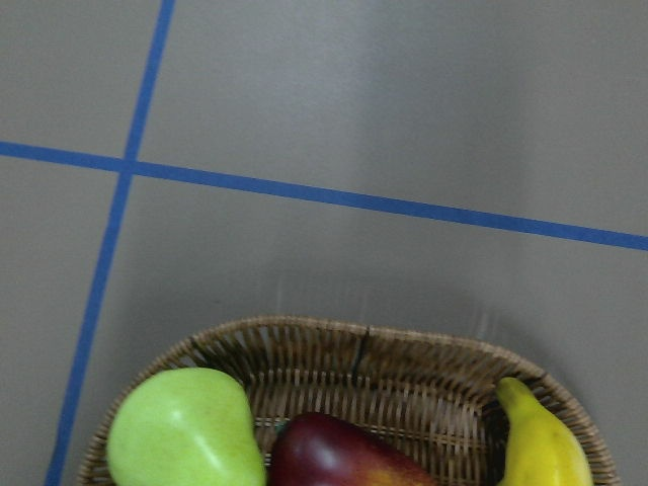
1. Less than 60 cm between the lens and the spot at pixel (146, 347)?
yes
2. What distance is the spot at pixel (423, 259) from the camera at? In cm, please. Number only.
32.4
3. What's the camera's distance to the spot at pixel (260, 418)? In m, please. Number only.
0.293
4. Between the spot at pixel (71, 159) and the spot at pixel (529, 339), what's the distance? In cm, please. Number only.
34.3
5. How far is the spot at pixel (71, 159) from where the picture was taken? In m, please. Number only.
0.332
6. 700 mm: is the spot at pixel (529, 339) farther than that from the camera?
no
